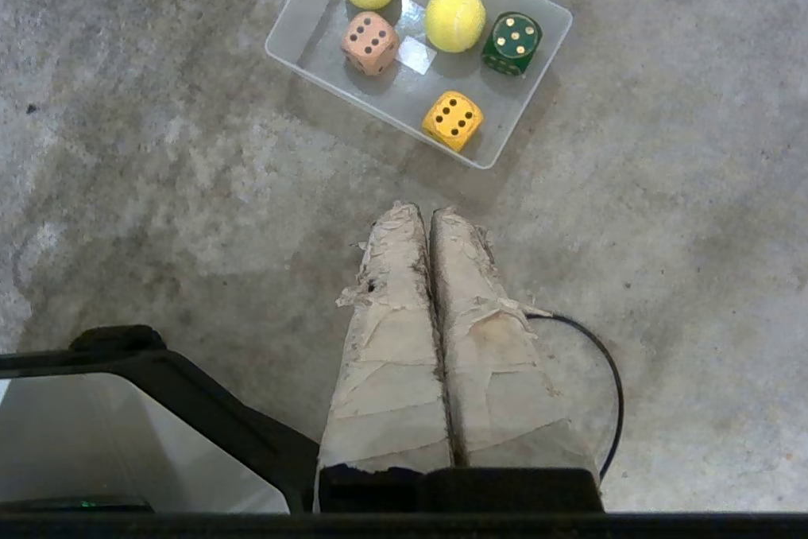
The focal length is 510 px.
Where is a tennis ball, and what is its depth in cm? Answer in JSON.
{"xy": [455, 11], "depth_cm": 52.8}
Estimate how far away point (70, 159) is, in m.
0.625
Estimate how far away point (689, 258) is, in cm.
58.1
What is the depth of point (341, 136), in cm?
59.9
